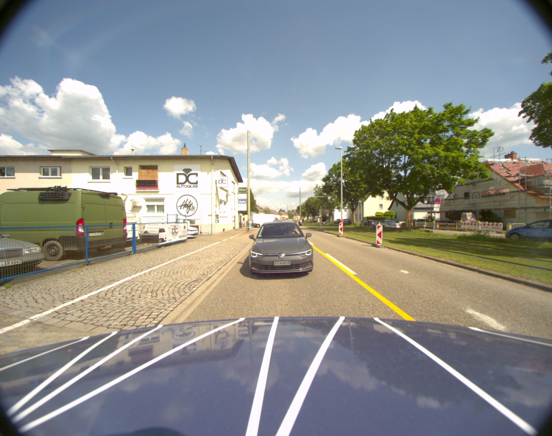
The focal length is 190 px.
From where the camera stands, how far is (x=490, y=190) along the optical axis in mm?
25704

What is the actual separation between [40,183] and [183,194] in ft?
43.7

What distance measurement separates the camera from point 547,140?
10.0 m

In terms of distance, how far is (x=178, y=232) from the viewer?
11.5 m

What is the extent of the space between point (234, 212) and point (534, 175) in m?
37.0

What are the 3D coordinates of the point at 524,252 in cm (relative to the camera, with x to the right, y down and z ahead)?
(1209, 157, 947)

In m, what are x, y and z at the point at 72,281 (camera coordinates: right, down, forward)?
(-5.34, 1.60, 5.07)

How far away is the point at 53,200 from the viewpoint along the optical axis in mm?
6605

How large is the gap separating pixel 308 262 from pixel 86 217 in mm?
7975

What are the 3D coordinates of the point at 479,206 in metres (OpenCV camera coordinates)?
(29.23, -1.97, 27.97)

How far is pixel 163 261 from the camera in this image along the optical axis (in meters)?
7.44

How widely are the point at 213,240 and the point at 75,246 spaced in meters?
8.38

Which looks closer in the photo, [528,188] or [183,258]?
[183,258]

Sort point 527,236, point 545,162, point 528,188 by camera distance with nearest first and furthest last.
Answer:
1. point 527,236
2. point 528,188
3. point 545,162

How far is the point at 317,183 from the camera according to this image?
57246 mm

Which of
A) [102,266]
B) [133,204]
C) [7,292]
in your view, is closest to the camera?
[7,292]

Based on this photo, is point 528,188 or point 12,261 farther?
point 528,188

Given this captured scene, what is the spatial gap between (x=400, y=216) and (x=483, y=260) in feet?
145

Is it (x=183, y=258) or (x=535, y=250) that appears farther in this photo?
(x=535, y=250)

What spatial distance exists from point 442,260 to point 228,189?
1983 centimetres

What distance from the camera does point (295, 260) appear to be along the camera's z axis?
4.81m

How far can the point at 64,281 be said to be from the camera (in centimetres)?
501

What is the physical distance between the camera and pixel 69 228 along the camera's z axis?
258 inches
